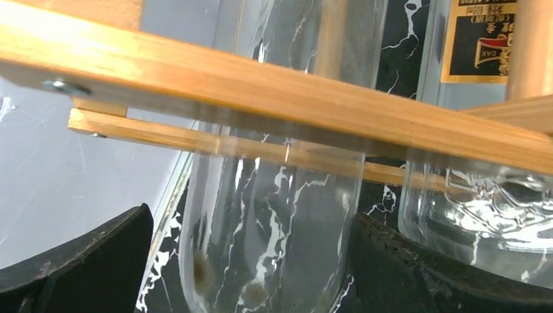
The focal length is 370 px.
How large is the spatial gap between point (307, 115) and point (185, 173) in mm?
276

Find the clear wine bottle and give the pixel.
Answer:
(264,265)

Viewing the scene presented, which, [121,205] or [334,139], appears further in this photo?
[121,205]

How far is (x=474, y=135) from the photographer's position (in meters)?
0.074

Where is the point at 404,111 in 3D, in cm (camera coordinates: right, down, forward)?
(2.3, -0.8, 6.8)

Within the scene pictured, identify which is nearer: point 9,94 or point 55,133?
point 9,94

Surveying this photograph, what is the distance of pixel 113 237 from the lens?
11.0 centimetres

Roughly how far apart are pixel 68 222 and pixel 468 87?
29.5 cm

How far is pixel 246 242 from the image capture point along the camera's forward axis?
11.4 centimetres

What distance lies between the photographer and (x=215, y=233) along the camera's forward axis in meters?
0.114

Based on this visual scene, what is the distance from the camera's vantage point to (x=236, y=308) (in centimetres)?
11.6

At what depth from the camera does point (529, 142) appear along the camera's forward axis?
0.078 metres

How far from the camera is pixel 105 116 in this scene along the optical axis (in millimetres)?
146

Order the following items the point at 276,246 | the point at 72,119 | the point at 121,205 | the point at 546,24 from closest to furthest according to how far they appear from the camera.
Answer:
the point at 546,24 → the point at 276,246 → the point at 72,119 → the point at 121,205

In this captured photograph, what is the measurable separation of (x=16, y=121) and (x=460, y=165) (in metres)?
0.250

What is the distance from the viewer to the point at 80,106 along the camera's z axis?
140mm

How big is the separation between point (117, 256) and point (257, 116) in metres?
0.078

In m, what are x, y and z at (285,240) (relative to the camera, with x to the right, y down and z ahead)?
(0.003, 0.027, 0.116)
